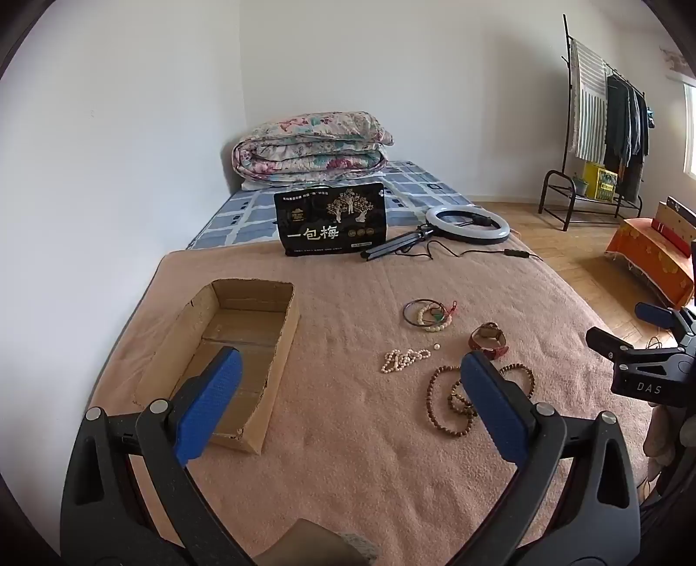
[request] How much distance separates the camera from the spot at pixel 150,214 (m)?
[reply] 0.544
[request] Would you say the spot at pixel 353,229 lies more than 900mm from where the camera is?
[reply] No
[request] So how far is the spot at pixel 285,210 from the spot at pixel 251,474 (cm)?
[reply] 49.3
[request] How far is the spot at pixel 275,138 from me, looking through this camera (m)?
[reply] 1.033
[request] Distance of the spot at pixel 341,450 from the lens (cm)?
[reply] 25.3
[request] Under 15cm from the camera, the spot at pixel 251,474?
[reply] No
